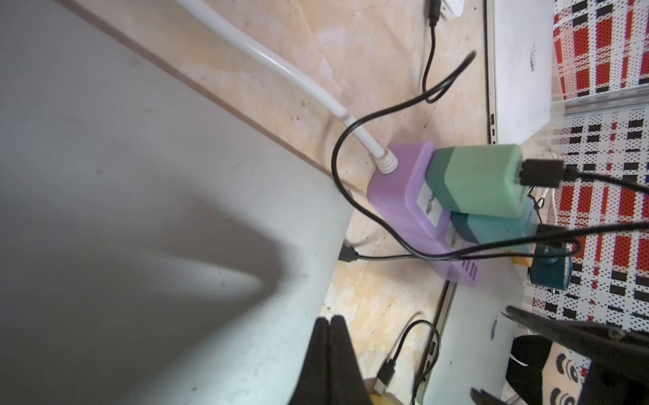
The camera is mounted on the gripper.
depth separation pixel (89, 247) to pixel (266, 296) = 3.8 centimeters
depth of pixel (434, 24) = 18.3 centimeters
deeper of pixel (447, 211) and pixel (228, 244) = Pixel (447, 211)
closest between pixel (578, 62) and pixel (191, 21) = Pixel (191, 21)
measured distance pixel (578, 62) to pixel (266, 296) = 87.3 centimeters
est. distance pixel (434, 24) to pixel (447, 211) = 14.2 centimeters
